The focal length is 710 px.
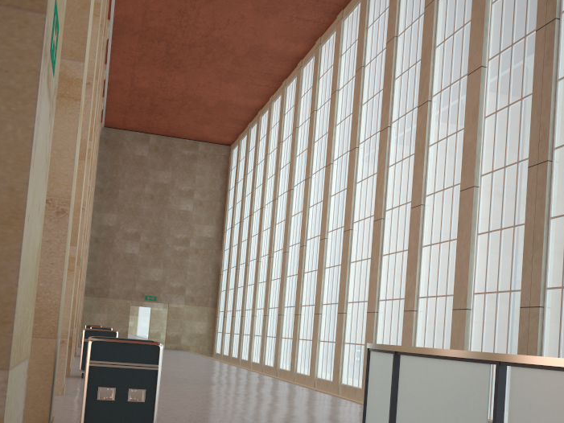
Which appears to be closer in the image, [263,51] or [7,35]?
[7,35]

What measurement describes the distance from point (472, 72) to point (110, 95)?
33752 millimetres

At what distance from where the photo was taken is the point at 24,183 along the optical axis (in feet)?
13.5

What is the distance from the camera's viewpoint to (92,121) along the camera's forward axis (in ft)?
78.7

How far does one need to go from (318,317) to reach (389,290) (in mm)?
7595

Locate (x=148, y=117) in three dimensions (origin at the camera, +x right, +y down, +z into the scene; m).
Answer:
(-9.99, -7.00, 54.43)

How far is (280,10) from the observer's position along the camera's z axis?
116 feet

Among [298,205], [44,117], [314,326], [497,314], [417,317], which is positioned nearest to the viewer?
[44,117]

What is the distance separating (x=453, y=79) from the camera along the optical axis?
22.9 meters

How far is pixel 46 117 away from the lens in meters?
4.90

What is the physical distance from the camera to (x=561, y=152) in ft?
55.7

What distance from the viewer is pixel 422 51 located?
82.5 ft

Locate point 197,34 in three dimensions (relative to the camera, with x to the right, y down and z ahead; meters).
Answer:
(-4.46, -9.30, 38.94)

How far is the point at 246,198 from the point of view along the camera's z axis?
172 feet

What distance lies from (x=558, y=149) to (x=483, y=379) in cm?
1109

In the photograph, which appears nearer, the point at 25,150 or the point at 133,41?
the point at 25,150

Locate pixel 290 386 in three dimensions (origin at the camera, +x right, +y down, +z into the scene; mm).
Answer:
(319, 6309, 25221)

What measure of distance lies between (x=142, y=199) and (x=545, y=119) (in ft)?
145

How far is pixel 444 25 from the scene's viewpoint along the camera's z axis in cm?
2411

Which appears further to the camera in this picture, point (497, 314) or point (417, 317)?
point (417, 317)

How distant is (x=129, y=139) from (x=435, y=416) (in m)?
52.8

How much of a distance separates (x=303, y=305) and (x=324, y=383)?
5525mm

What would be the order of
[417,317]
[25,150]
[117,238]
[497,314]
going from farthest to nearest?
1. [117,238]
2. [417,317]
3. [497,314]
4. [25,150]
